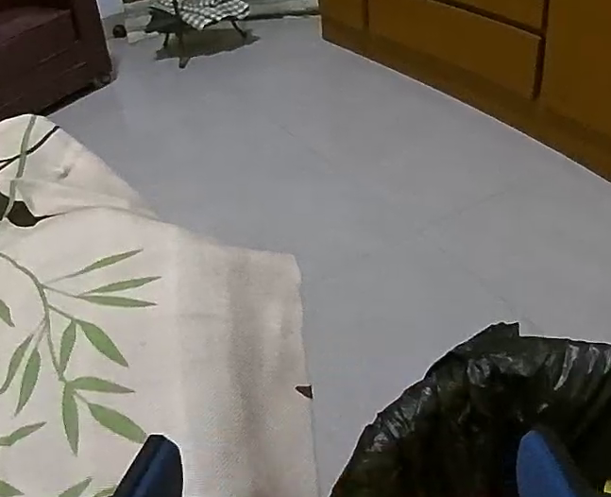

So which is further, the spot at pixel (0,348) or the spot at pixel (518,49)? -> the spot at pixel (518,49)
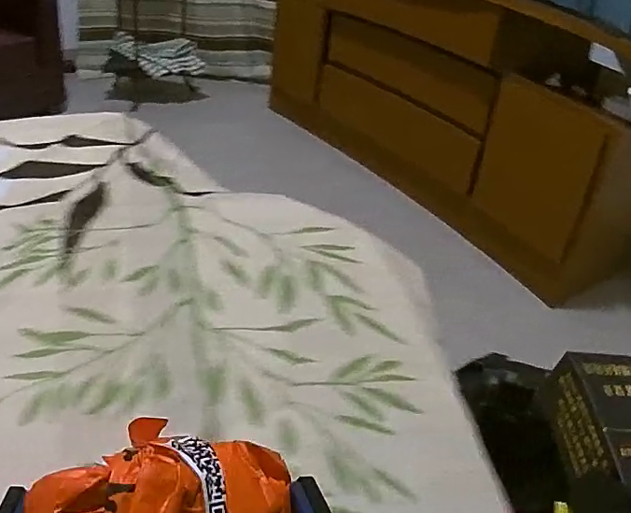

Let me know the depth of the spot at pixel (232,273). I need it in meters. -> ~0.26 metres
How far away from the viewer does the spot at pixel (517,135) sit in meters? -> ~1.37 metres
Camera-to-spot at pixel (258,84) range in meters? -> ~2.48 metres
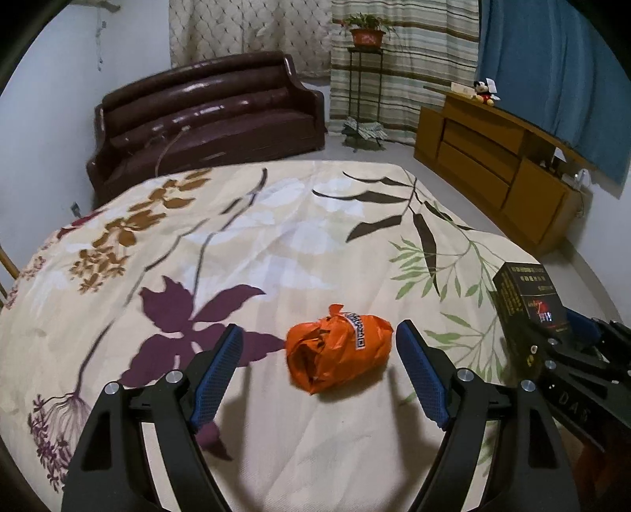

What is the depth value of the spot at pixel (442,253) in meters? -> ~0.19 metres
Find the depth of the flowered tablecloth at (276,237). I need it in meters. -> ~0.20 metres
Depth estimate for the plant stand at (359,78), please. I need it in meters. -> ~1.64 metres
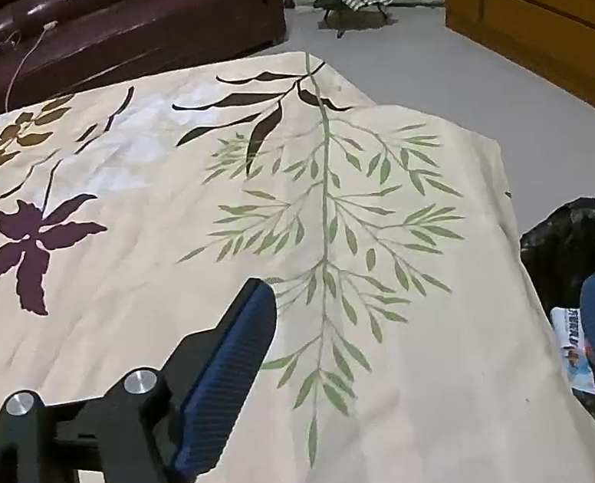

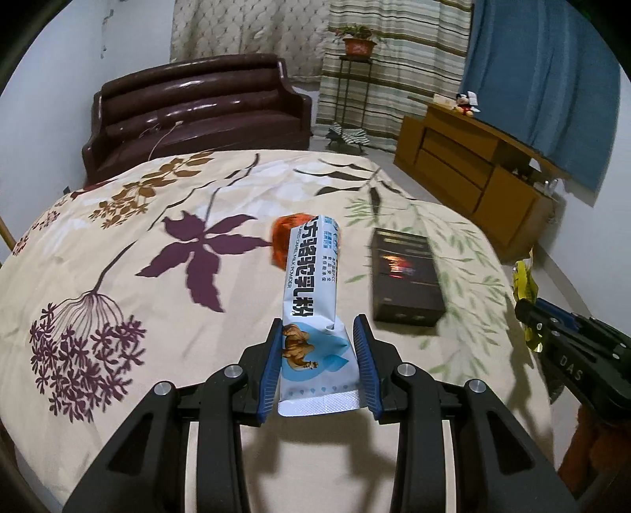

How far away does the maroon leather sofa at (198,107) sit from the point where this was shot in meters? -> ~1.56 metres
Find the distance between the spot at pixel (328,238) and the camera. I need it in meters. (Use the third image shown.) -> ~0.20 metres
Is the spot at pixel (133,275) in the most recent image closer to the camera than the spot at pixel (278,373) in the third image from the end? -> no
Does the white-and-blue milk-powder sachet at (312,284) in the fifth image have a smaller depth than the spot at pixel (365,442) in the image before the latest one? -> yes
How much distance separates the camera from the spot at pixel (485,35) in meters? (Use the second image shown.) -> ~1.32 metres
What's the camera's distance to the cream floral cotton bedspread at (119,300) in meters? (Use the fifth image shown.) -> ~0.15 metres
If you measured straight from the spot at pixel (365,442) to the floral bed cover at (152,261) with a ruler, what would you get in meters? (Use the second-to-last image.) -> ~0.17 metres
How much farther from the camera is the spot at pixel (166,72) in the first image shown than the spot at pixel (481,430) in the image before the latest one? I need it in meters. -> 1.84 metres
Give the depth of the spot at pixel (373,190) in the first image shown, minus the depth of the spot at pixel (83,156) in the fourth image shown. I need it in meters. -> 0.90 metres
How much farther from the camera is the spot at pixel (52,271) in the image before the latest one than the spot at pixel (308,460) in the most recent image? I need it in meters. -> 0.20 metres
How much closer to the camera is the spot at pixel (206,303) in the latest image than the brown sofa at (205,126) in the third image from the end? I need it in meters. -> 1.38 metres
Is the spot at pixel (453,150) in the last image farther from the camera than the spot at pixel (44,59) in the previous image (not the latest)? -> no
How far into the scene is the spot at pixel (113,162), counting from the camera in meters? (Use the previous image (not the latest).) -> ~0.38 metres
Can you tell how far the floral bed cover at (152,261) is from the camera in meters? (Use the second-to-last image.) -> ~0.29 metres
